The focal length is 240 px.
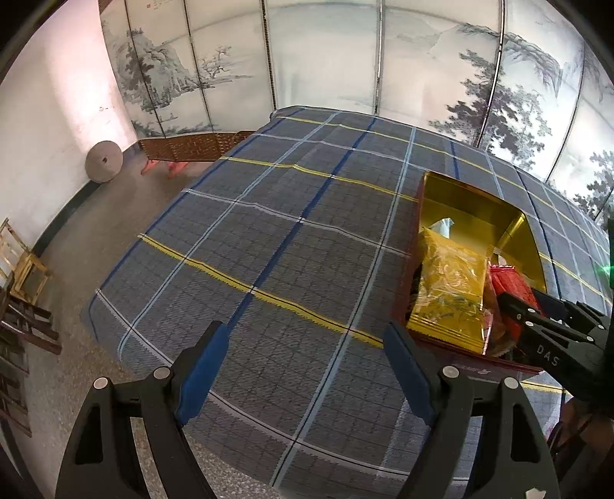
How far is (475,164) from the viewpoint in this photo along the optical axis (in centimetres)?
39.1

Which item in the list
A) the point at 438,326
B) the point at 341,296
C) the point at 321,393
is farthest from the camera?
the point at 341,296

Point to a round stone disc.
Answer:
(104, 159)

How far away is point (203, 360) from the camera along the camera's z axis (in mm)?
80

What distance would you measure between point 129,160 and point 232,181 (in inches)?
106.93

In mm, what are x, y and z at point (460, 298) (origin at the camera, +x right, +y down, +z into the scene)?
(113, 27, 145)

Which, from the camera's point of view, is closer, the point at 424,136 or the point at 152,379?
the point at 152,379

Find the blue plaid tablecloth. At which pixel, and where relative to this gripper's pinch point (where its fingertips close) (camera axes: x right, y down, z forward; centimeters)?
(269, 250), offset (-4.1, -4.7, 13.3)

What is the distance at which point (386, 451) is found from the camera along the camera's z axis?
13.5cm

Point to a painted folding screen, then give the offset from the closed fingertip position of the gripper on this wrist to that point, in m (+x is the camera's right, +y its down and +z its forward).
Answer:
(326, 58), offset (0.090, -0.916, 0.613)

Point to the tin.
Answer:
(472,200)

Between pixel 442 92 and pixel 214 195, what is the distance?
3.218 ft

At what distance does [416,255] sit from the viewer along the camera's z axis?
18.9 cm

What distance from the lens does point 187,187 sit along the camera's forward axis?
13.94 inches

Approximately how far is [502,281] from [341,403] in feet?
0.630

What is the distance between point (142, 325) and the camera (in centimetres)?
20.7

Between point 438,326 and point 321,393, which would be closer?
point 438,326

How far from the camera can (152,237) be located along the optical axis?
0.287 metres

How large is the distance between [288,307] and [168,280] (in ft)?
0.487

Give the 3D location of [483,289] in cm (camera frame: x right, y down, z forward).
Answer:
(14.1, 2.3, 14.8)

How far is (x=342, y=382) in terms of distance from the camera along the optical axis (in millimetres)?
177
